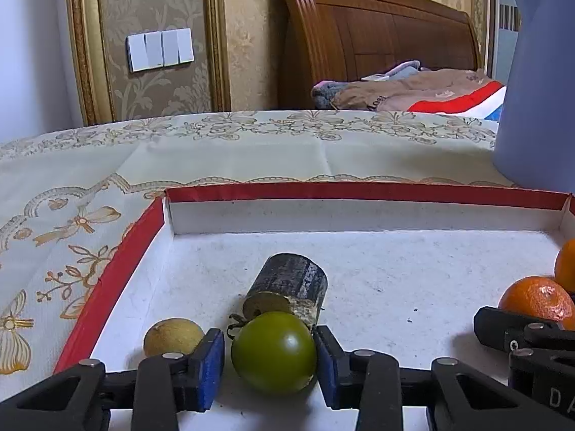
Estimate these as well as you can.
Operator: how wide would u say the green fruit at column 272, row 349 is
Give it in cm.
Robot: 3.1 cm
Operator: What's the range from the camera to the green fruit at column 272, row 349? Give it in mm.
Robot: 131 mm or so.
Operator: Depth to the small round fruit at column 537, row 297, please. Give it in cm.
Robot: It's 14.5 cm away.
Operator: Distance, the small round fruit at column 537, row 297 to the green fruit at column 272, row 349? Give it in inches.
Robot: The distance is about 5.0 in.
